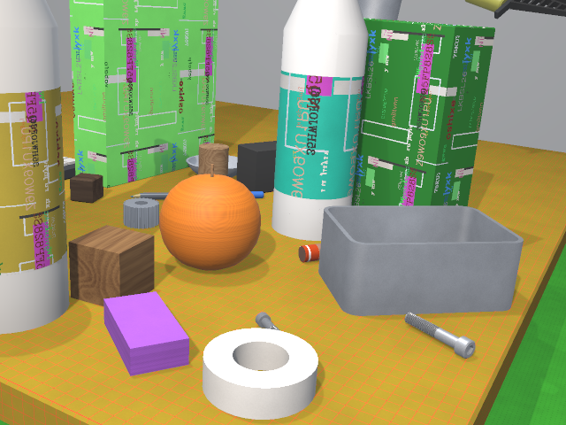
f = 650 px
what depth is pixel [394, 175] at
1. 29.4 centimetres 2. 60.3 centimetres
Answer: 2
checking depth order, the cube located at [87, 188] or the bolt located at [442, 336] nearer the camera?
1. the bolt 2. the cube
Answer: 1
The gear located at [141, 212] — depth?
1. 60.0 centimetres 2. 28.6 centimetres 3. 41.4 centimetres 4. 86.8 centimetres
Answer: 1
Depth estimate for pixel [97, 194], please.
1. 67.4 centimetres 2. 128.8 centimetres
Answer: 1
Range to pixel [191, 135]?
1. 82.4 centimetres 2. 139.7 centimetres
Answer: 1
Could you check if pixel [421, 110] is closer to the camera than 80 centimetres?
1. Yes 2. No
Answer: 1
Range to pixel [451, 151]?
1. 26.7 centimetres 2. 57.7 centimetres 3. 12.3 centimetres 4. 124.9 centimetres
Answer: 2
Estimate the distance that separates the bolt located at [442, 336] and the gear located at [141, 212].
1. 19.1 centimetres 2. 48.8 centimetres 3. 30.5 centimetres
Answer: 3
